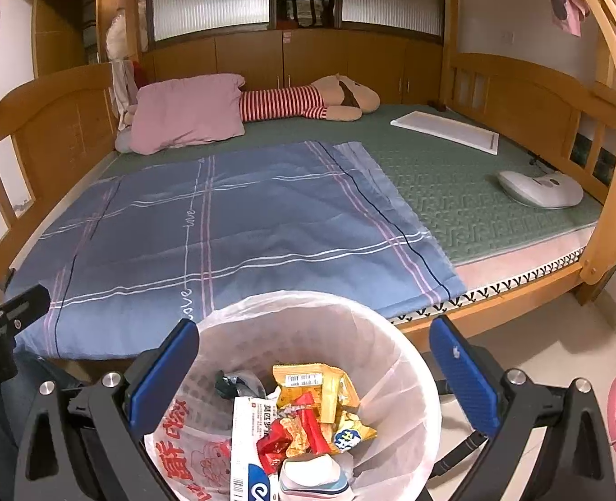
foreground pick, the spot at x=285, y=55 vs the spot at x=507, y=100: the spot at x=507, y=100
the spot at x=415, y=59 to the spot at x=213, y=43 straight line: 49.1 in
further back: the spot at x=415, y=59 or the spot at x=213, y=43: the spot at x=415, y=59
